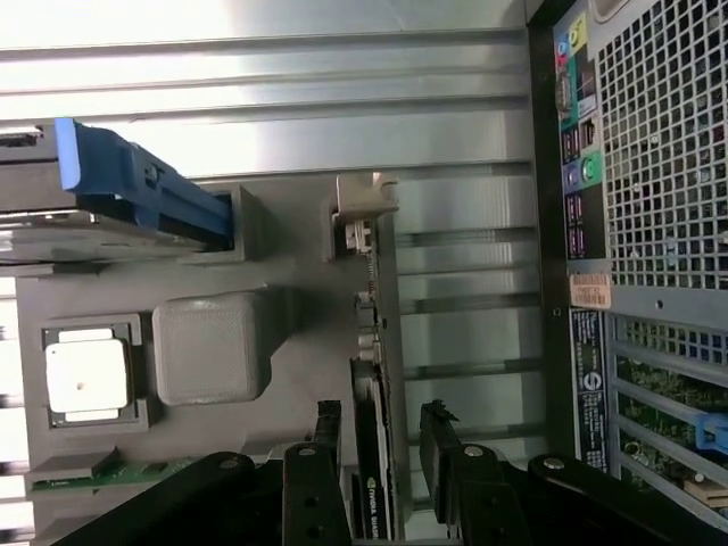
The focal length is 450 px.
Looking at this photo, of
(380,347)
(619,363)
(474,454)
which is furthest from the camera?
(619,363)

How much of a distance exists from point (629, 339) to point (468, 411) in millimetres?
97

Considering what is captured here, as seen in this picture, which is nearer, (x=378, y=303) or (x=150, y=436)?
(x=378, y=303)

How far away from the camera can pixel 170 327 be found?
11.7 cm

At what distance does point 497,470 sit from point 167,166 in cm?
13.1

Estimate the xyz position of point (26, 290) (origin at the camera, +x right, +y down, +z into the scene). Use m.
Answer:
(-0.191, 0.007, 0.252)

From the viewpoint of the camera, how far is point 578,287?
0.240 meters

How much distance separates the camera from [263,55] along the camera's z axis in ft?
0.863

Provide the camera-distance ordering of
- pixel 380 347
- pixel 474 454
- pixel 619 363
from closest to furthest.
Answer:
1. pixel 474 454
2. pixel 380 347
3. pixel 619 363

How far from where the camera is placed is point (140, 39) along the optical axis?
0.262 meters

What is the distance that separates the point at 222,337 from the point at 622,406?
222 millimetres

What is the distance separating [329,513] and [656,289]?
165mm

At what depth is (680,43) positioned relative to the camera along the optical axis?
0.524ft

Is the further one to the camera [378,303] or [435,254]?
[435,254]

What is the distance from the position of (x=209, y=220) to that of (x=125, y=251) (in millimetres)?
41

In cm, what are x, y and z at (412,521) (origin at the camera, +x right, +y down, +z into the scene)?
(3.0, 14.7, 26.9)

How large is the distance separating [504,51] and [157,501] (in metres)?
0.283

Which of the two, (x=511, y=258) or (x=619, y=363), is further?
(x=511, y=258)

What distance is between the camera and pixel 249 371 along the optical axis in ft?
0.387

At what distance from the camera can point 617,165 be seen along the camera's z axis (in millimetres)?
201

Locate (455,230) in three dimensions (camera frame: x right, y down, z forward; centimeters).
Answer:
(5.5, -2.9, 26.7)

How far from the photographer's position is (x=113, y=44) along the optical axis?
0.858 feet

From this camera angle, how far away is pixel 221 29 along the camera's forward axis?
262mm
